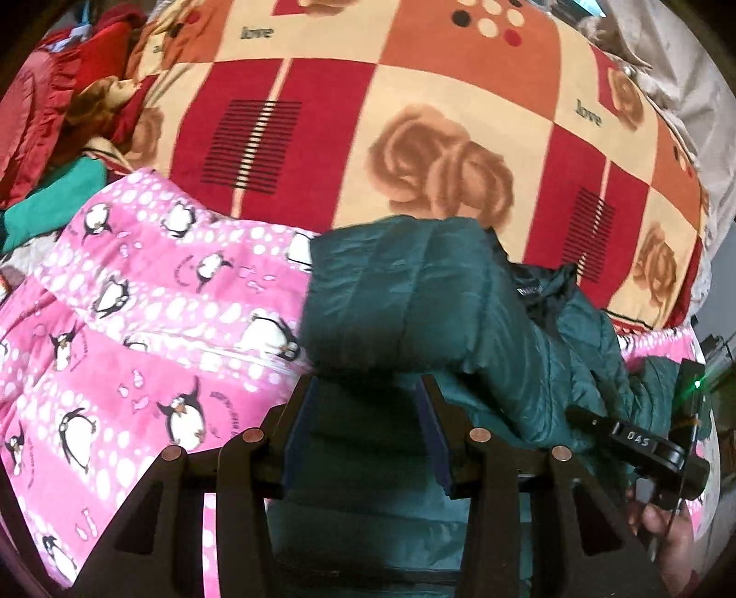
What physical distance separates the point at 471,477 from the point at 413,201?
32.4cm

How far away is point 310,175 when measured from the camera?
32.3 cm

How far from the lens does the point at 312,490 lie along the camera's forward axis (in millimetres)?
142

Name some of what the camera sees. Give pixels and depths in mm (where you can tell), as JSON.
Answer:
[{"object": "green jacket", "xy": [414, 295]}, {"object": "pink penguin-print blanket", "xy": [138, 322], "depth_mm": 198}, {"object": "checked blanket", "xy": [460, 92], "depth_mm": 275}]

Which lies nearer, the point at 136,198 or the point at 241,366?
the point at 241,366

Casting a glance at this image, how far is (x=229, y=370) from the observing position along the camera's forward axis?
19.7 cm

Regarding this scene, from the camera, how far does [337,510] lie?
137 mm

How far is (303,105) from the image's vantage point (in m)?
0.300

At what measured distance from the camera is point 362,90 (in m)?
0.288

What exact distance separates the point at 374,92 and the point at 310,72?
0.318ft

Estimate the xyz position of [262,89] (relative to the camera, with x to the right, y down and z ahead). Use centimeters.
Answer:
(-14.9, -30.8, 29.0)

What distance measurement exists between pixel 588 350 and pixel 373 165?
392 mm

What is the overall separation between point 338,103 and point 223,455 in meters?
0.386

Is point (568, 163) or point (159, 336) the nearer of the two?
point (159, 336)

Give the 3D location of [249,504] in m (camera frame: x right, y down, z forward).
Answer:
(-0.027, 0.045, 0.049)

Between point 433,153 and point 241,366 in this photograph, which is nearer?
point 241,366

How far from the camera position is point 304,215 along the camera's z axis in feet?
1.109

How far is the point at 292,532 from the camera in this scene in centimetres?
12.1
